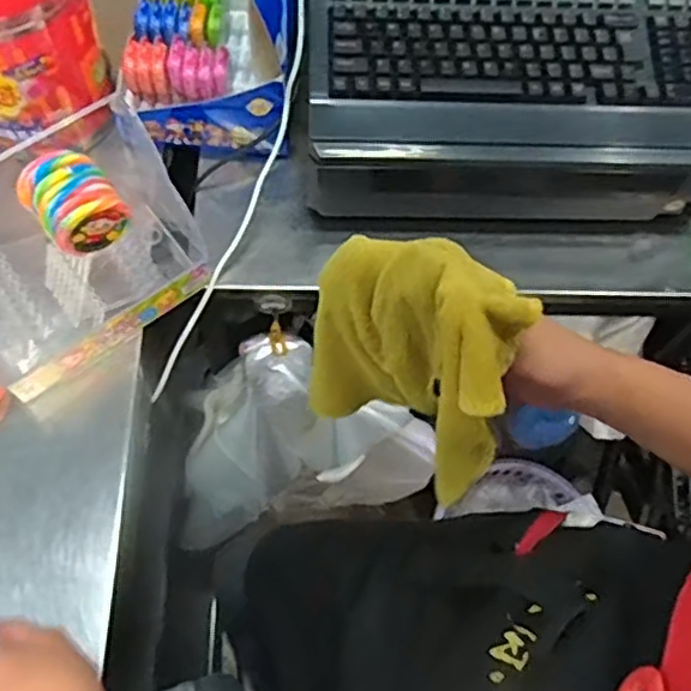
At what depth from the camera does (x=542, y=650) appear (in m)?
0.399

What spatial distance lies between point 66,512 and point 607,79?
0.598m

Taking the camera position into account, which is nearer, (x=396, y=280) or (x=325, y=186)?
(x=396, y=280)

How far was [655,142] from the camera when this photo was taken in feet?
2.122

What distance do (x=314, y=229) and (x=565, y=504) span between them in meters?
0.739

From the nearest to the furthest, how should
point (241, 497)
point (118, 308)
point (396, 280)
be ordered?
point (396, 280) → point (118, 308) → point (241, 497)

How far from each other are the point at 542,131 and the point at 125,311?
1.319 ft

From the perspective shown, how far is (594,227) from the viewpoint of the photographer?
72.3 cm

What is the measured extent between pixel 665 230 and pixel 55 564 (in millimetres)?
658

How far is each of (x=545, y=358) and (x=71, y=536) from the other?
0.415 metres

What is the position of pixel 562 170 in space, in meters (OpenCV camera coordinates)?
(0.198, -0.160, 0.662)

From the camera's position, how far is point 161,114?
0.708 m

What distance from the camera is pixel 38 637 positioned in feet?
1.480

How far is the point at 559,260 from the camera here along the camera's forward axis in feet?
2.475

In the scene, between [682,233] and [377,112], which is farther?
[682,233]

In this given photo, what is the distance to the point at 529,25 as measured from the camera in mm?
651

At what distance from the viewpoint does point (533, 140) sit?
0.647 m

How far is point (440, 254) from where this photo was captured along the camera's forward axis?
39.0 cm

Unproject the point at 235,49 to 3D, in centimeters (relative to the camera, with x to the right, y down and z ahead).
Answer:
(-11.6, -31.1, 75.4)

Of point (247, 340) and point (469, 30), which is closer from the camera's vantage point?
point (469, 30)

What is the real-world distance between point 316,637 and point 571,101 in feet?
1.693

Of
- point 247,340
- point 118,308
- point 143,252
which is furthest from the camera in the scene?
point 247,340

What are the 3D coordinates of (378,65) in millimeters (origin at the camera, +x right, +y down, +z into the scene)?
(29, -246, 631)
